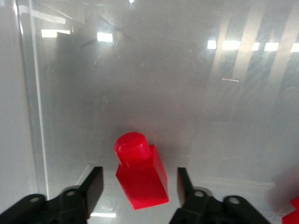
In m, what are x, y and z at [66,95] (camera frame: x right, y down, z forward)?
(-0.072, -0.016, 0.154)

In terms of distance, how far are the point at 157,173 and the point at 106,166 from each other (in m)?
0.063

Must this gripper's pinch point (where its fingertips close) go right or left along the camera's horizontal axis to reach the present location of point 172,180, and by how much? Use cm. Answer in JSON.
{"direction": "right", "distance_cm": 3.1}

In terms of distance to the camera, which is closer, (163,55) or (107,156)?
(163,55)

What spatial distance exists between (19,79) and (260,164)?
22.5 centimetres

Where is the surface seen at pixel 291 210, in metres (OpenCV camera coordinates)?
(0.139, 0.096, 0.179)

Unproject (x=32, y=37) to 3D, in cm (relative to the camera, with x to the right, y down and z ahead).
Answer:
(-9.2, -6.0, 14.0)

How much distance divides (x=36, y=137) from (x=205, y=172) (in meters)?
0.163

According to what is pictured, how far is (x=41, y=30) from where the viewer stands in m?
0.138

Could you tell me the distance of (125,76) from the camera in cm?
14.5

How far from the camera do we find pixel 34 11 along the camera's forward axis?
133mm

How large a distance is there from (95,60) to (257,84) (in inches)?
5.07

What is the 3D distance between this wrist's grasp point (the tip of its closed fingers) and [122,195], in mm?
36

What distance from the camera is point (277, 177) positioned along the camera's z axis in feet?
0.550

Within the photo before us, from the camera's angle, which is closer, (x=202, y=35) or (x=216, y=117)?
(x=202, y=35)

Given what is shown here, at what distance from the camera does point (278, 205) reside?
0.585 ft

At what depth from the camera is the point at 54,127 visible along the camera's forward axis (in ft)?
0.539

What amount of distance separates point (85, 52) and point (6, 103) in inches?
3.57

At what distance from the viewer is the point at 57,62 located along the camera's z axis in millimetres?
145

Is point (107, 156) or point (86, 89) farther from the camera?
point (107, 156)

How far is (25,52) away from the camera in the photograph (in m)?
0.144

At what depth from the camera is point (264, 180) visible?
0.170 meters

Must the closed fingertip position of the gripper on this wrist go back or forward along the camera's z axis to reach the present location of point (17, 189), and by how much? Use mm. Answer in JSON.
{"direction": "forward", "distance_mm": 29}

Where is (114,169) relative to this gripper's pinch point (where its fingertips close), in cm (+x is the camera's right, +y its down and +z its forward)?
(-2.5, -0.9, 1.1)

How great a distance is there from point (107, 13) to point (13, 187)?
20.1 centimetres
